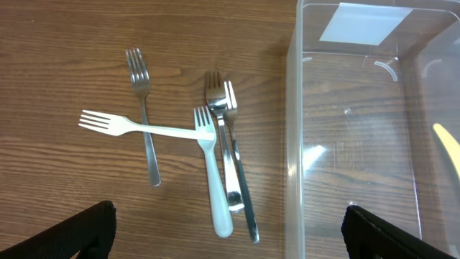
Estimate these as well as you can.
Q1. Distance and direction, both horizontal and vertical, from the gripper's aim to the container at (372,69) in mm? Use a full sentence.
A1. Move 202 millimeters right and 5 millimeters up to align with the container.

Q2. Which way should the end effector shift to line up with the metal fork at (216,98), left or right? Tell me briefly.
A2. The answer is left.

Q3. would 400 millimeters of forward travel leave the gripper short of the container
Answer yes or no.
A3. No

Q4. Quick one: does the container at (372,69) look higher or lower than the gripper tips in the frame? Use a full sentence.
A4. In the frame, the container at (372,69) appears higher than the gripper tips.

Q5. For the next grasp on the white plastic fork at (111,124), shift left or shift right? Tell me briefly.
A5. From what I can see, left.

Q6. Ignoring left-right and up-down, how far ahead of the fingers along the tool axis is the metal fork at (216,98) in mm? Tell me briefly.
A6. The metal fork at (216,98): 224 millimeters.

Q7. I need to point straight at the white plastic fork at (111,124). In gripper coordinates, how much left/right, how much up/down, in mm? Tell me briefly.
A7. Shift 157 millimeters left and 56 millimeters down.

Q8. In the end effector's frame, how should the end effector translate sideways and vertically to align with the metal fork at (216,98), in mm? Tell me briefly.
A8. Move the gripper 18 millimeters left and 25 millimeters down.

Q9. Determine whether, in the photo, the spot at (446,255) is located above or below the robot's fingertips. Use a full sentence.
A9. The spot at (446,255) appears below the robot's fingertips in the photo.

